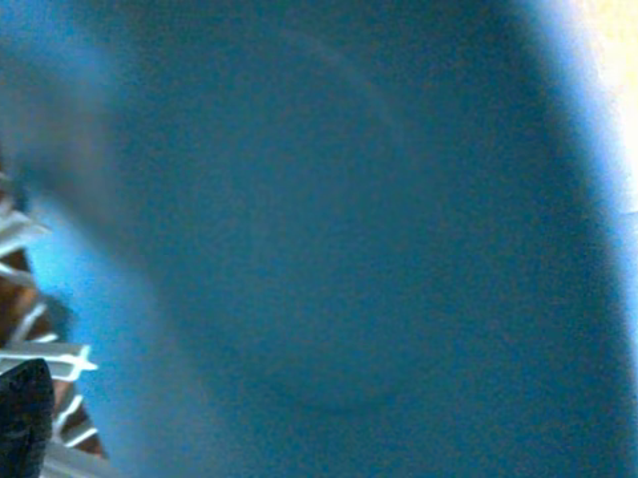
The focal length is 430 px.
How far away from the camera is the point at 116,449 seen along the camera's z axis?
16.1cm

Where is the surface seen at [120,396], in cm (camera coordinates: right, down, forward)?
(-8.0, 6.3, 16.7)

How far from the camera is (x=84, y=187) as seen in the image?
0.16m

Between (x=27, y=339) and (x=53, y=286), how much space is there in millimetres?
49

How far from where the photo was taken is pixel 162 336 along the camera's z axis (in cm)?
16.9

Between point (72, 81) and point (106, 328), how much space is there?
9.8 cm

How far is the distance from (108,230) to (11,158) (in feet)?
0.15

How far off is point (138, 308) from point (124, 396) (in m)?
0.04

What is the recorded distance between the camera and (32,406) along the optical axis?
0.284 feet

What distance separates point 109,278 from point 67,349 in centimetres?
3.2

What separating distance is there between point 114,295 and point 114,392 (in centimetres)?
3.9

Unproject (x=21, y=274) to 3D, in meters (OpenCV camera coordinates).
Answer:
(-0.149, 0.018, 0.203)

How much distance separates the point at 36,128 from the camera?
0.500ft

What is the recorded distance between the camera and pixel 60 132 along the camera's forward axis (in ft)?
0.50

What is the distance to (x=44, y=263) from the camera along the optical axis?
0.576 feet

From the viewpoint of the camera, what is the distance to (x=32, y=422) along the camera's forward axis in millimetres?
86

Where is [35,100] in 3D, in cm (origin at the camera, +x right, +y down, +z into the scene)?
(-10.3, -5.0, 14.6)

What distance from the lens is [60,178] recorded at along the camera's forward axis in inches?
6.39
